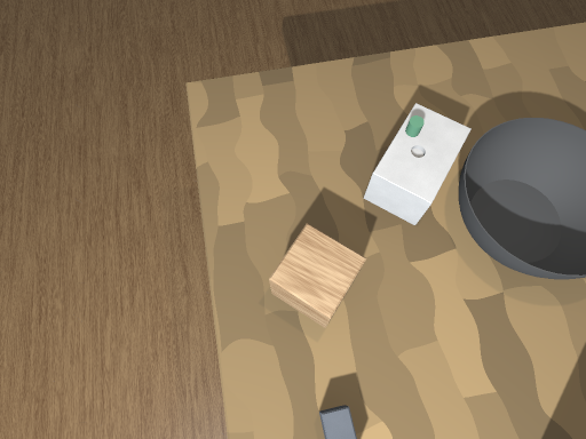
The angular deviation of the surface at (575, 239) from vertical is 37°.
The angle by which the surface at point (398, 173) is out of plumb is 90°.
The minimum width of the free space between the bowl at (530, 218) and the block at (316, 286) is 0.104 m.
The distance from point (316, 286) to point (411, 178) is 0.142 m.
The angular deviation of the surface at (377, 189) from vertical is 0°.
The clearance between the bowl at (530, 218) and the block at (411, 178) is 0.009 m.
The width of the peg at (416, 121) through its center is 0.014 m.
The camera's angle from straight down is 22°.
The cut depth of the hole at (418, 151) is 0.006 m.
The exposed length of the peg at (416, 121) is 0.016 m.
